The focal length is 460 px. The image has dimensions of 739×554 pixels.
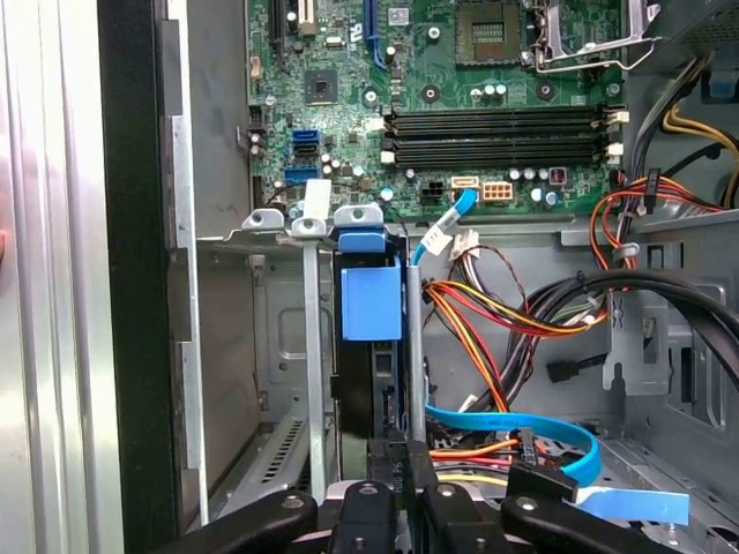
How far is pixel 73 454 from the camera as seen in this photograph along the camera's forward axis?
333mm

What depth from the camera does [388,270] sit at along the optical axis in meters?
0.16

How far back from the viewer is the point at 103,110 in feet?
0.48

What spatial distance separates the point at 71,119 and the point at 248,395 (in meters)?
0.24

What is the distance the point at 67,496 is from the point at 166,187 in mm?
307

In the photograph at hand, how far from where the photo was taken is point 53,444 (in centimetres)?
33.3

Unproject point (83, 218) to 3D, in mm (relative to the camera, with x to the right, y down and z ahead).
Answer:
(-207, -47, 327)

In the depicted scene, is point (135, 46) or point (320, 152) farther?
point (320, 152)

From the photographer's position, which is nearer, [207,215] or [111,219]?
[111,219]

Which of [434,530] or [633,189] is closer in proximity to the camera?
[434,530]

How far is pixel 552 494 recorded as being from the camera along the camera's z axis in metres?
0.11

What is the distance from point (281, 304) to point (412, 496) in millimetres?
218

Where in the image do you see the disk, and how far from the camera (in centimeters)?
(372, 347), 16.8 centimeters

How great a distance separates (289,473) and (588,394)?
217 millimetres

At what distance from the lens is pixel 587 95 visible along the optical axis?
0.30 meters

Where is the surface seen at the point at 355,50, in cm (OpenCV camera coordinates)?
(-1.0, -15.4, 29.9)

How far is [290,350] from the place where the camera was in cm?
32.2

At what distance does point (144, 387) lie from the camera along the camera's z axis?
0.15 meters

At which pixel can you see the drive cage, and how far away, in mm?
[313, 382], 169 mm
